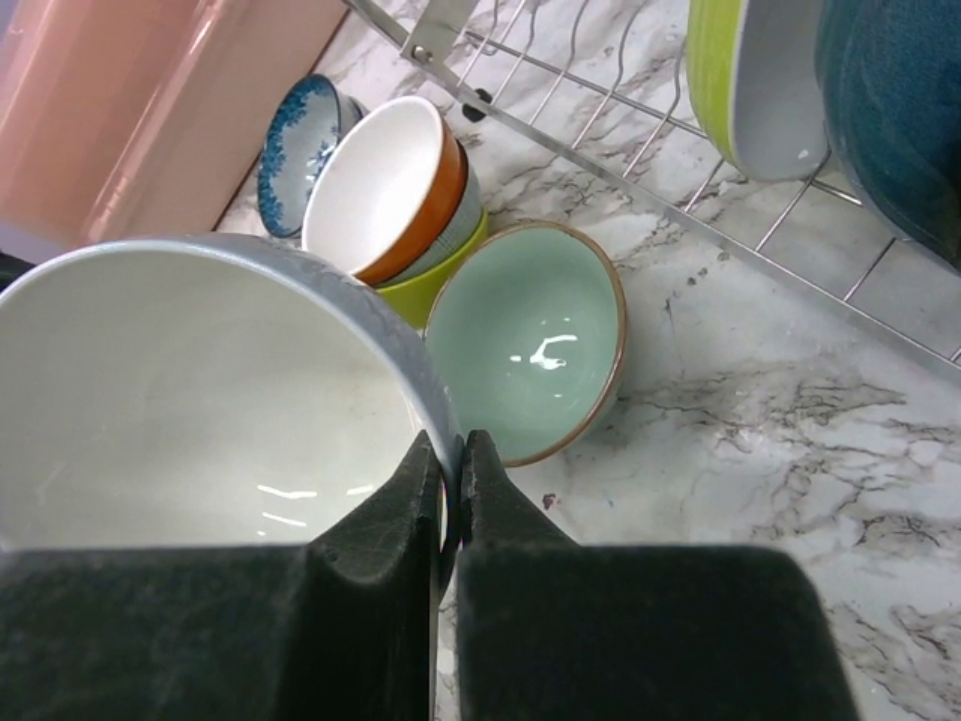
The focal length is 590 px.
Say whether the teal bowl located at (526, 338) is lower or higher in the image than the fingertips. higher
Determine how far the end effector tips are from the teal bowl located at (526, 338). 19.5 centimeters
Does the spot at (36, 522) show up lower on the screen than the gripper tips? yes
